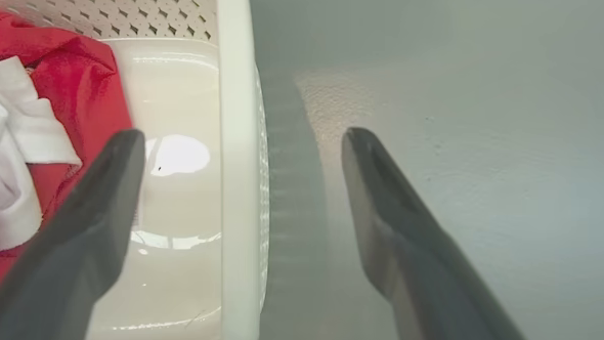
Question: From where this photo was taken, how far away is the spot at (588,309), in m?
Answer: 0.252 meters

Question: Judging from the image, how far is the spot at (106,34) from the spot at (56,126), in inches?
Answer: 2.3 inches

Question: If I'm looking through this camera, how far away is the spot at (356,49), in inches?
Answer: 11.2 inches

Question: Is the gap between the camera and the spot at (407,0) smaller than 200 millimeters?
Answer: No

